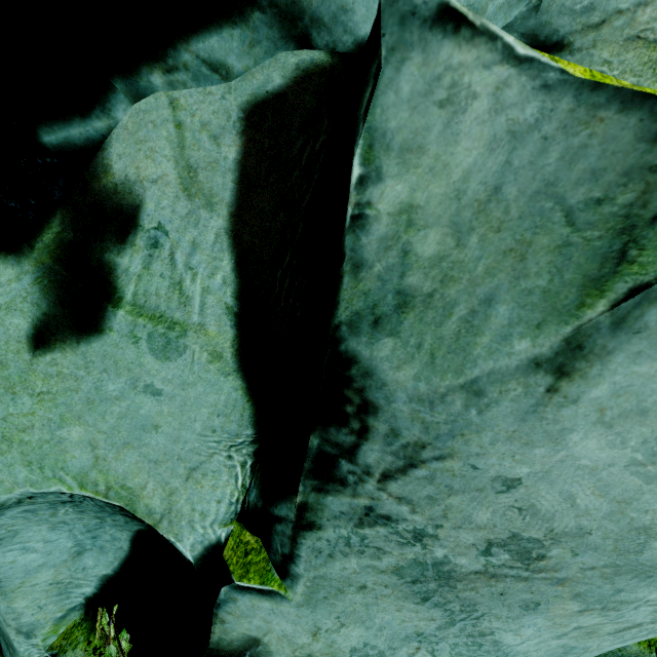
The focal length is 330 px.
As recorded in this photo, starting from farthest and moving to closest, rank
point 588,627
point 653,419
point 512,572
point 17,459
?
point 17,459
point 588,627
point 512,572
point 653,419

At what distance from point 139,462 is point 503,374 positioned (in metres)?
1.37

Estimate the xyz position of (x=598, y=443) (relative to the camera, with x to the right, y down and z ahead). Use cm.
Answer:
(67, 29, 82)

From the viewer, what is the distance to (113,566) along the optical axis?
2.16 meters

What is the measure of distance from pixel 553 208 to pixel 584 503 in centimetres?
79

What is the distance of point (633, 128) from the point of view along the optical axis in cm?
69

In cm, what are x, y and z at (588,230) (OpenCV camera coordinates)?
(57, -22, 72)

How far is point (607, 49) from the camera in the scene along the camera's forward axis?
3.68 ft

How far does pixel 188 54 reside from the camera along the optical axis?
3.65 ft

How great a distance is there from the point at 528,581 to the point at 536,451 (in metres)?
0.55

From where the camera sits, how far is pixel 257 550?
4.32ft

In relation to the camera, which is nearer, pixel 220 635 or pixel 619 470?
pixel 619 470

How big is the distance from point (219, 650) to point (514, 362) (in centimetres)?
168

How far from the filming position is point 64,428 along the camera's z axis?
1.32 meters

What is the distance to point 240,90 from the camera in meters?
1.18

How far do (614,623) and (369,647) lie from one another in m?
0.90

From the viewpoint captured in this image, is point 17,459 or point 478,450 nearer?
point 478,450

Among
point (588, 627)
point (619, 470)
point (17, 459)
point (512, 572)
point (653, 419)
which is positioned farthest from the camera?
point (17, 459)

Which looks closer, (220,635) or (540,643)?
(540,643)

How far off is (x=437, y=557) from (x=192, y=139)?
1.69 m

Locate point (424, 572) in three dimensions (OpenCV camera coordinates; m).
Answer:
(0.32, 0.82, 1.11)

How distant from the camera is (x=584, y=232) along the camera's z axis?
727mm

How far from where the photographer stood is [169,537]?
1380 millimetres
